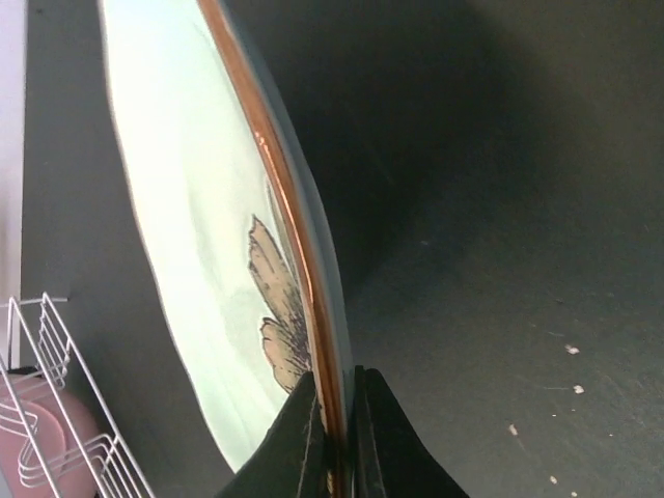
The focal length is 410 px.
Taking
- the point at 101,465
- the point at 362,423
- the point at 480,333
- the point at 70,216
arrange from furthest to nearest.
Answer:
the point at 101,465
the point at 70,216
the point at 480,333
the point at 362,423

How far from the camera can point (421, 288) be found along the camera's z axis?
0.16 metres

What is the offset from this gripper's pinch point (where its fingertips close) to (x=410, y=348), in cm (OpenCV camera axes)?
(3.1, 0.7, 7.3)

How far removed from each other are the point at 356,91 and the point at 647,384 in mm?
135

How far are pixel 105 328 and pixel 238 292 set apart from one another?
1.062 ft

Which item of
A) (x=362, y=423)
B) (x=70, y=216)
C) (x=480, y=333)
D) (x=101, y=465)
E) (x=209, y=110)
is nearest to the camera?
(x=362, y=423)

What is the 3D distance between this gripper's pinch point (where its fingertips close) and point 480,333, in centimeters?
7.4

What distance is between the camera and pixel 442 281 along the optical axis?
0.15 metres

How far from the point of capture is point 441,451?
0.562 ft

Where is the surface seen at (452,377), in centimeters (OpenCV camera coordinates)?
(4.9, 5.0, 15.9)

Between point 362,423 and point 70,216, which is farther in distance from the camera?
point 70,216

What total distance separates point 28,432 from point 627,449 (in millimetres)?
459

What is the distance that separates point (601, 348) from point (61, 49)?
1.277 ft

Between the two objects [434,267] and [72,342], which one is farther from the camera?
[72,342]

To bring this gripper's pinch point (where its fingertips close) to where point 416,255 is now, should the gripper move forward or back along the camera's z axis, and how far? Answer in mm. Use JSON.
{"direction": "forward", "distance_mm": 61}

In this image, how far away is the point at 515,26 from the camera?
0.12 meters

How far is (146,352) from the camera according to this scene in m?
0.34

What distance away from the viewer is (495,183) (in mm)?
131

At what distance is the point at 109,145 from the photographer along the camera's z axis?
298 mm

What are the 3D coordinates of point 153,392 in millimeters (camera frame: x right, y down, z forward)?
(-155, 126, 358)

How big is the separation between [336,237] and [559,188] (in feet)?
0.29

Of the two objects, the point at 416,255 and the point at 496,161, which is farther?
the point at 416,255

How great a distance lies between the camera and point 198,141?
0.408 ft

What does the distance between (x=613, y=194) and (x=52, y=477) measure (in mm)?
485

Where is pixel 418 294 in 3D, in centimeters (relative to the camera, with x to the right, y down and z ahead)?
(3.6, 1.7, 16.0)

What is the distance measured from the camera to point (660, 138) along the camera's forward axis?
0.337ft

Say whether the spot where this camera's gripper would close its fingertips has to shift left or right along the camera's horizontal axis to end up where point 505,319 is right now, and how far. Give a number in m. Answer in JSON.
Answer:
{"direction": "right", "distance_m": 0.059}
